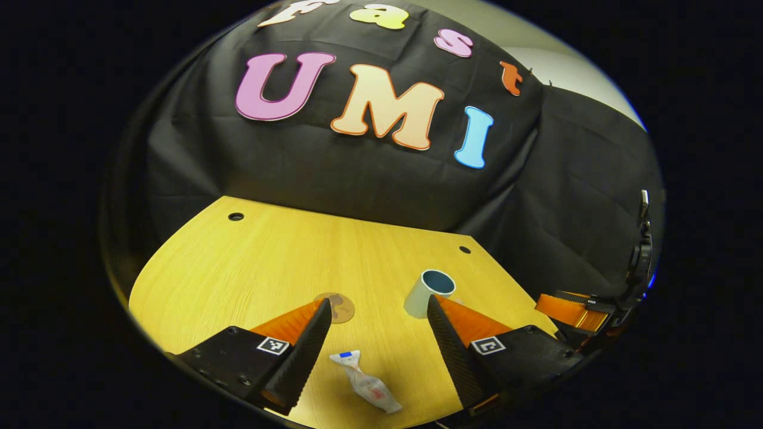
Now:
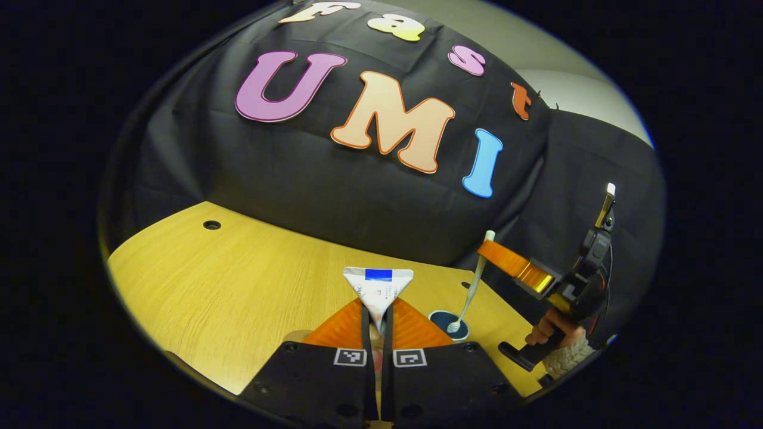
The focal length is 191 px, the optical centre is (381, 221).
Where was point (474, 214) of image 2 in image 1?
[469, 183]
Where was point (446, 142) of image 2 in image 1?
[437, 121]
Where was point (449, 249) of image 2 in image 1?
[448, 216]
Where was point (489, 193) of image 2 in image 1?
[481, 164]
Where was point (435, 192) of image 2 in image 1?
[430, 166]
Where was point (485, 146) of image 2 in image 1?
[475, 122]
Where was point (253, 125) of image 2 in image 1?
[257, 124]
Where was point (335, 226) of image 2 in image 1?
[343, 204]
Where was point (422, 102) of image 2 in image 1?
[411, 87]
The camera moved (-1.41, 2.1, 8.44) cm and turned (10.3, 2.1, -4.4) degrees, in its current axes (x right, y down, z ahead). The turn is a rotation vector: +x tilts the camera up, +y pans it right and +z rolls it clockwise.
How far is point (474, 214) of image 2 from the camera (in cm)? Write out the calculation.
In image 1: (469, 183)
Lens distortion: too large to triangulate
Depth ~ 68.9 cm
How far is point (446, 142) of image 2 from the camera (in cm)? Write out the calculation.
In image 1: (437, 121)
Lens distortion: too large to triangulate
Depth ~ 56.7 cm
